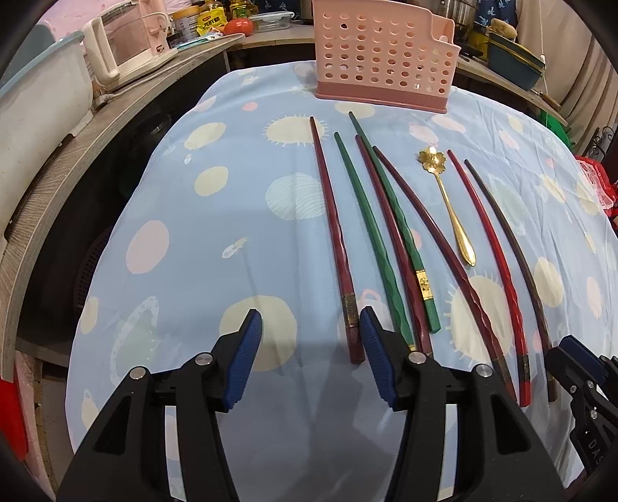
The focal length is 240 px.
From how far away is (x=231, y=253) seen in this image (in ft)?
0.51

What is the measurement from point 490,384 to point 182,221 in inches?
8.33

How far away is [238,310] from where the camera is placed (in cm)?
13.5

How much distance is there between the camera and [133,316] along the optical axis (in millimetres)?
130

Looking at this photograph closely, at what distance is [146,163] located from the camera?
422mm

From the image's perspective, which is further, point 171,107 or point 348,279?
point 171,107

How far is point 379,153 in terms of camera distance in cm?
19.6

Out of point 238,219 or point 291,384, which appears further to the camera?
point 238,219

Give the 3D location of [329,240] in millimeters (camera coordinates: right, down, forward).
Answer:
(13, -7, 156)

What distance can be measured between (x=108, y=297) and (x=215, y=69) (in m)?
0.60

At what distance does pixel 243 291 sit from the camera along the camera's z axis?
5.53 inches

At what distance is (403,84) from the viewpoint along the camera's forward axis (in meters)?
0.23

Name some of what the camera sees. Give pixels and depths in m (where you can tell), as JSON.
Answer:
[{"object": "gold spoon", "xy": [450, 204], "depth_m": 0.167}, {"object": "wooden counter", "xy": [58, 185]}, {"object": "kettle", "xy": [128, 42]}, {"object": "blue patterned tablecloth", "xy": [216, 247], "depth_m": 0.157}, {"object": "pink perforated utensil holder", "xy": [381, 58], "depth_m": 0.203}]

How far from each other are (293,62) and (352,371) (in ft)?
1.38

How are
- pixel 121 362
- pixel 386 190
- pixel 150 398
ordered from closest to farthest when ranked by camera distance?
pixel 150 398 → pixel 121 362 → pixel 386 190

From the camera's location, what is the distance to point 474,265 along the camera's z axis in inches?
5.50

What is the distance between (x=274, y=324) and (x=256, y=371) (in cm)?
2.9

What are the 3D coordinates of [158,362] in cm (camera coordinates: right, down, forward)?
(-9.5, 7.0, 11.6)
